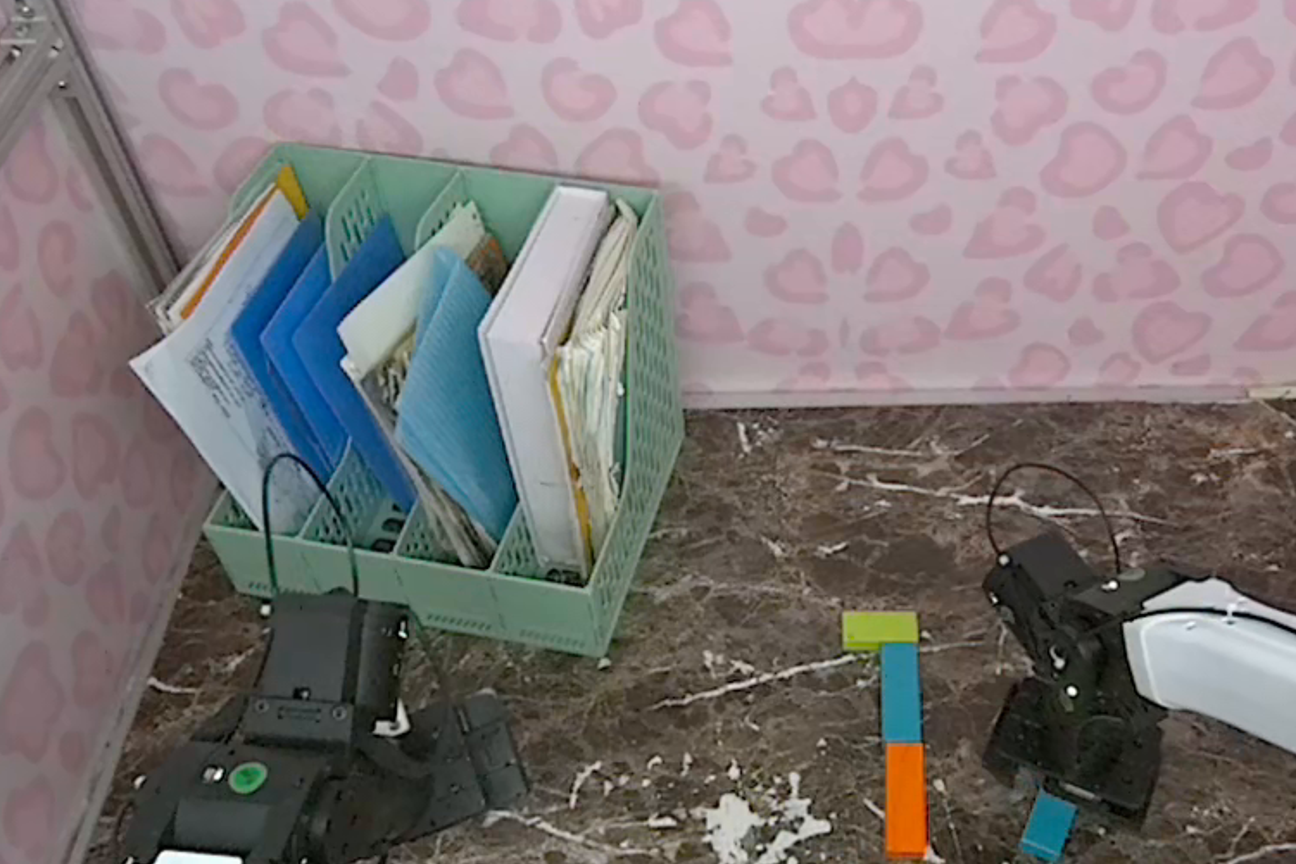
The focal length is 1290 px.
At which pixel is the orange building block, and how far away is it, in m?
(905, 763), 0.978 m
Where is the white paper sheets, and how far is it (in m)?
(188, 361), 0.938 m
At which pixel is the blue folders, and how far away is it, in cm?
(297, 311), 98.9 cm
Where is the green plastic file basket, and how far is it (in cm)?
(423, 387), 91.8 cm
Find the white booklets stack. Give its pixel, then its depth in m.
(551, 325), 0.907 m
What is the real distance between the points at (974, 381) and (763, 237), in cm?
26.9
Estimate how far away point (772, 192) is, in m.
1.105
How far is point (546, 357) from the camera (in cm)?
90.3
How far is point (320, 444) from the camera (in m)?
1.055
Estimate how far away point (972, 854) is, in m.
0.943
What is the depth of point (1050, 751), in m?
0.863
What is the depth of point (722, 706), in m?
1.027
